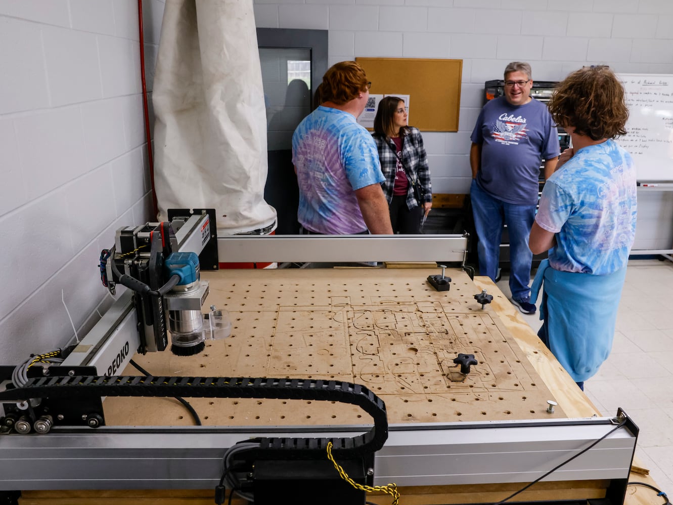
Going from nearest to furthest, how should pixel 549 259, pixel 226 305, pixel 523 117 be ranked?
pixel 226 305
pixel 549 259
pixel 523 117

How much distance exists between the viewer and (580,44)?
3935mm

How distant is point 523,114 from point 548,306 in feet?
6.62

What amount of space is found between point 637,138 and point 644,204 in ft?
2.17

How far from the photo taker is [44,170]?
1119 mm

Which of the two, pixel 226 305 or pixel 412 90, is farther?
pixel 412 90

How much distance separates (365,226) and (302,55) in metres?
1.98

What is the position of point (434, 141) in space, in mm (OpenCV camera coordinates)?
(775, -882, 4064)

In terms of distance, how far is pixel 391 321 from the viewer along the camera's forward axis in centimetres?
134

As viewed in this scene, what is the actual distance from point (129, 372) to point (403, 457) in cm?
64

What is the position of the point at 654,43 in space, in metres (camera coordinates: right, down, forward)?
(2.49, -1.64, 3.99)

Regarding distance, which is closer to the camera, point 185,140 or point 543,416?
point 543,416

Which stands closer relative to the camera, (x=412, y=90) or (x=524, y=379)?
(x=524, y=379)

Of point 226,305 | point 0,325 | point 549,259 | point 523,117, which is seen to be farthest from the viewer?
point 523,117

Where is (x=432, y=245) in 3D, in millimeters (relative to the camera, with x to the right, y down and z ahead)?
(311, -22, 1655)

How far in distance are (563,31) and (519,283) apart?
1.97 metres

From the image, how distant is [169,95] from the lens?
177 cm

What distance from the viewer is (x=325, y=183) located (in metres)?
2.22

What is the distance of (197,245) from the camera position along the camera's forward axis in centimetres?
137

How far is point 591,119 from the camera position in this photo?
160cm

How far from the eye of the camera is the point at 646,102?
12.9ft

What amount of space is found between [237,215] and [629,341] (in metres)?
2.55

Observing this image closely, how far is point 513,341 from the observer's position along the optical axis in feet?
4.06
